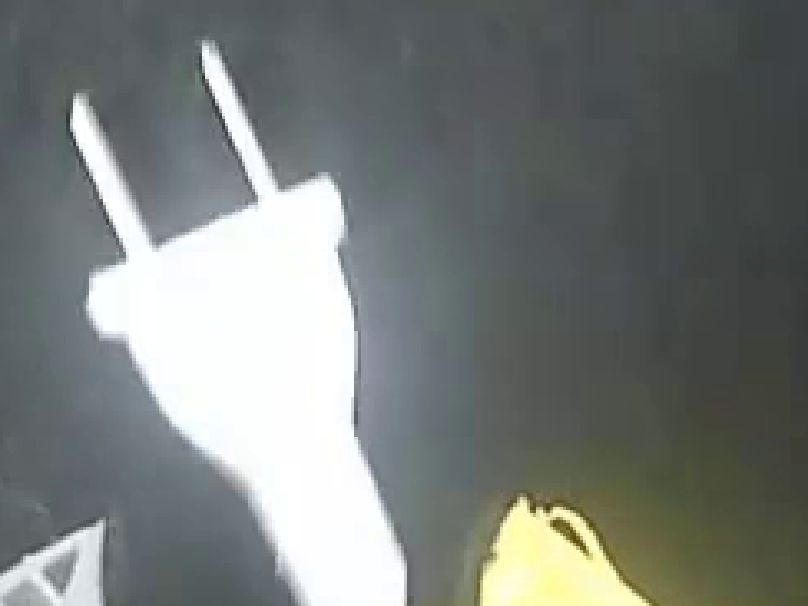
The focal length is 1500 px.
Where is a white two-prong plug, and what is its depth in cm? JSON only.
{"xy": [253, 336], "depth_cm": 13.5}
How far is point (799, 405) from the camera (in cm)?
14.3
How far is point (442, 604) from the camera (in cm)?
14.0
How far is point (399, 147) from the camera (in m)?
0.136
